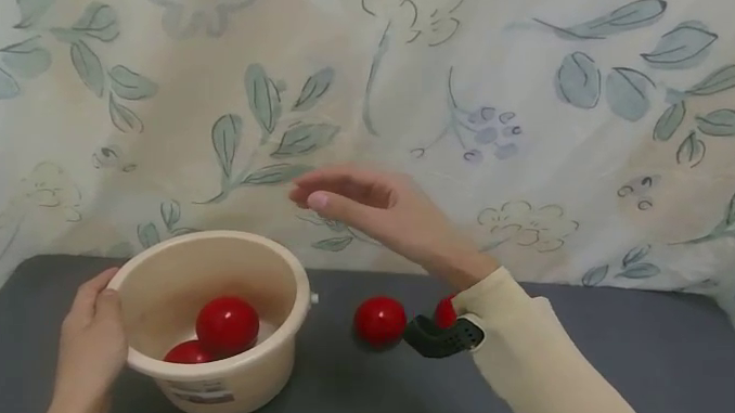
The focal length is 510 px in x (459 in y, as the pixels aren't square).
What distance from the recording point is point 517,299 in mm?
367

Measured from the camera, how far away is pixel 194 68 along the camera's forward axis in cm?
52.9

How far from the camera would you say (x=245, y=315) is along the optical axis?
1.850 feet

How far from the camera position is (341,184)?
1.348 ft

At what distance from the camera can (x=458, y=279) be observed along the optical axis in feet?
1.258

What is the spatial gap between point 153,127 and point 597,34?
1.542ft

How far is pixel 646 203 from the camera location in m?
0.624

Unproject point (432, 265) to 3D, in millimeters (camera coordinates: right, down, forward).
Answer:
(49, 49, 379)

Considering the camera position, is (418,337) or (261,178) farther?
(261,178)

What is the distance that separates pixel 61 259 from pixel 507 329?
654 millimetres

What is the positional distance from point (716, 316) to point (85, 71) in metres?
0.868

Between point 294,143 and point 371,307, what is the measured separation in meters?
0.238

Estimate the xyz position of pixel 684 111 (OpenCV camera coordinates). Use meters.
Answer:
(0.329, -0.108, 0.528)

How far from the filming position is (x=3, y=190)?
55.1 centimetres

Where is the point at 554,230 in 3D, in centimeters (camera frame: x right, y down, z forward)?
(24.5, 3.5, 65.8)

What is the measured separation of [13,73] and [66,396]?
0.309 metres

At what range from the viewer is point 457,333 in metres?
0.385

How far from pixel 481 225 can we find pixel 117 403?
49.0cm

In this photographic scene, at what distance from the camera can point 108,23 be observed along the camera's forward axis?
482 mm

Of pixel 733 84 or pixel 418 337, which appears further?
pixel 733 84
